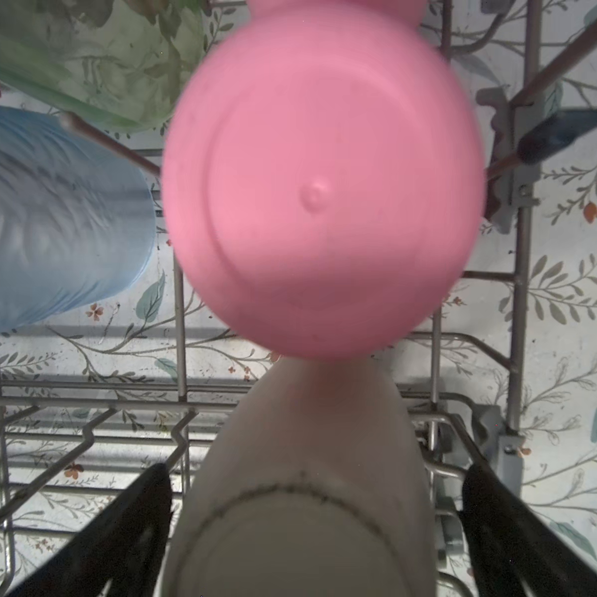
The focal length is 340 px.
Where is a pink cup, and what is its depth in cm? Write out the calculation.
Pixel: (323, 158)
Edges: (161, 179), (484, 179)
Size in pixels = 484 - 161 = 323 px
True size ~ 5.8 cm
Depth = focal length * true size / size in pixels = 340 * 5.8 / 323 = 6.1 cm
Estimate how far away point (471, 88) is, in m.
0.191
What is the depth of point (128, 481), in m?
0.224
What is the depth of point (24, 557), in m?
0.234
